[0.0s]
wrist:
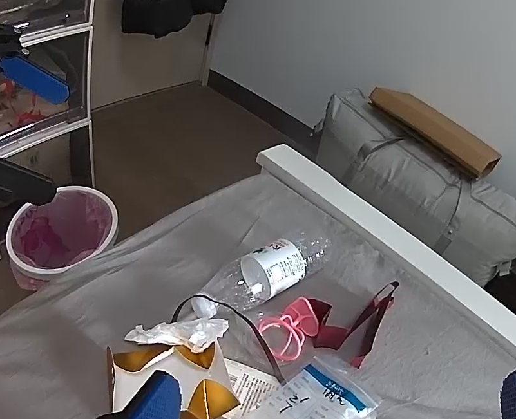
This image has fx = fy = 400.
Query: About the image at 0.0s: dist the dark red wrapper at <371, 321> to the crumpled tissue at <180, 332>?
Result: Roughly 237 mm
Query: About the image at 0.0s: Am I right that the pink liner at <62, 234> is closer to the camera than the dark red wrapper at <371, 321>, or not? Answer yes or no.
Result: No
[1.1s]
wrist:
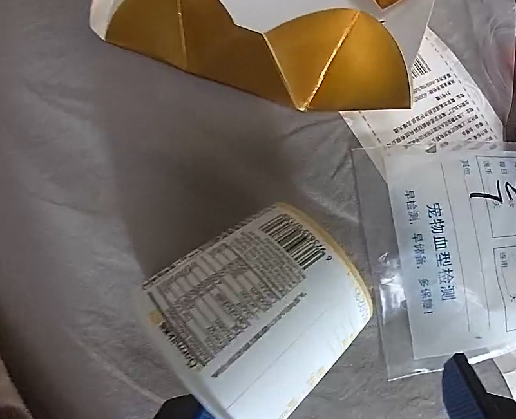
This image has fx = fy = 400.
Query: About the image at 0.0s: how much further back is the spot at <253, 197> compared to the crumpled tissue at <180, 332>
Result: Roughly 242 mm
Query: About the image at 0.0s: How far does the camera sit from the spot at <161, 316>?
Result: Roughly 472 mm
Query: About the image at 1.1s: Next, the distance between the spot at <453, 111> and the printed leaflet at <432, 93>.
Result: Roughly 13 mm
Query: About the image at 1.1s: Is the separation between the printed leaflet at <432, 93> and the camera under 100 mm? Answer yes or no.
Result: No
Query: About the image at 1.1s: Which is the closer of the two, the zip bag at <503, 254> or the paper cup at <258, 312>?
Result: The paper cup
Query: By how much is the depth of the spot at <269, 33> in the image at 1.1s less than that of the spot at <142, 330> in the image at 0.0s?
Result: 306 mm
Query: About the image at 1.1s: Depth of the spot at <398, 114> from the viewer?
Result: Roughly 165 mm
